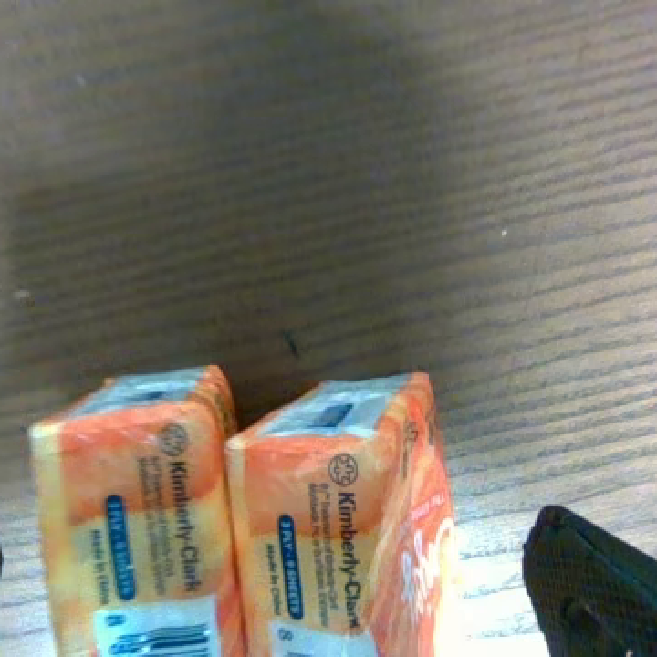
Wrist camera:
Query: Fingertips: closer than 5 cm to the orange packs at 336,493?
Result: yep
